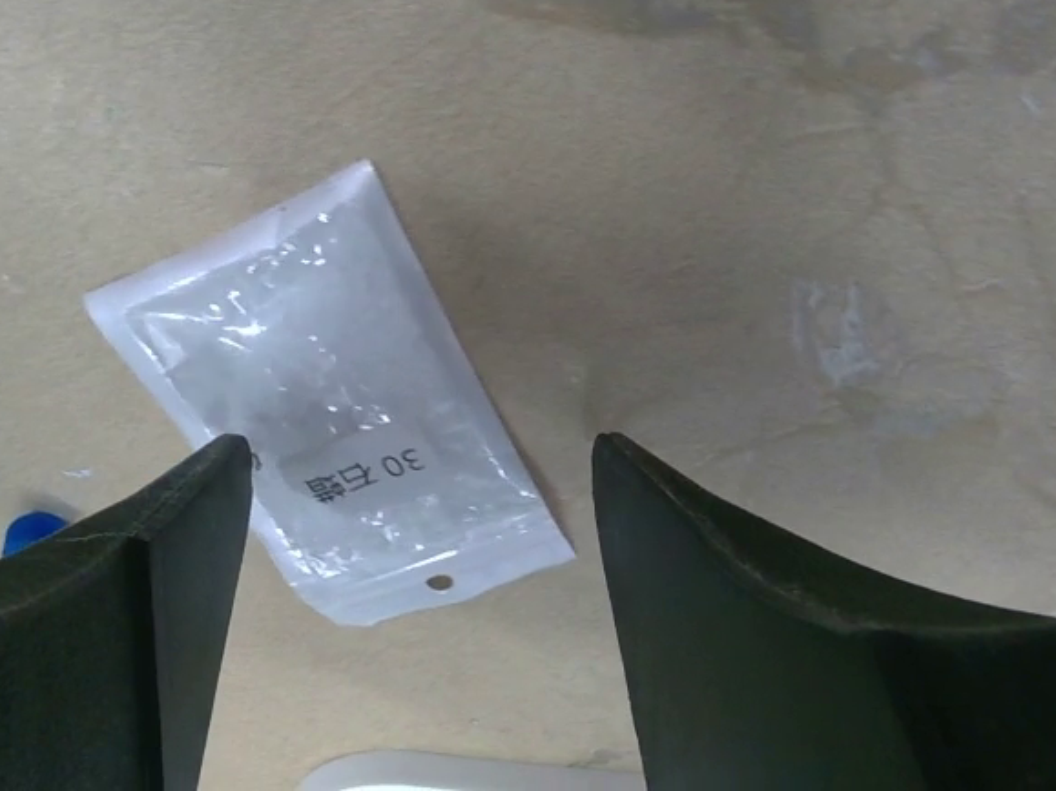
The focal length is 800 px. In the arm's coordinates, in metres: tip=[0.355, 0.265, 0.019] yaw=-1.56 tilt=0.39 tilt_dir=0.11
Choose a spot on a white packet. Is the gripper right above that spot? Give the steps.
White packet: at (276, 330)
Spot straight below the gripper: (421, 427)
Offset right in the picture ≈ -0.026 m
Offset up in the picture ≈ 0.021 m
Picture right, in the arm's axes = (cos(yaw), sin(yaw)) = (cos(-1.56), sin(-1.56)) = (0.011, -1.000)
Picture up, in the arm's axes = (-sin(yaw), cos(yaw)) = (1.000, 0.011)
Move = offset right × picture right + offset up × picture up = -0.026 × (0.011, -1.000) + 0.021 × (1.000, 0.011) = (0.021, 0.026) m
New position = tip + move = (0.355, 0.265) + (0.021, 0.026) = (0.376, 0.291) m
Length of the move = √(0.021² + 0.026²) = 0.033 m
Lined up (within 0.02 m)? 0.033 ≥ 0.02, so no
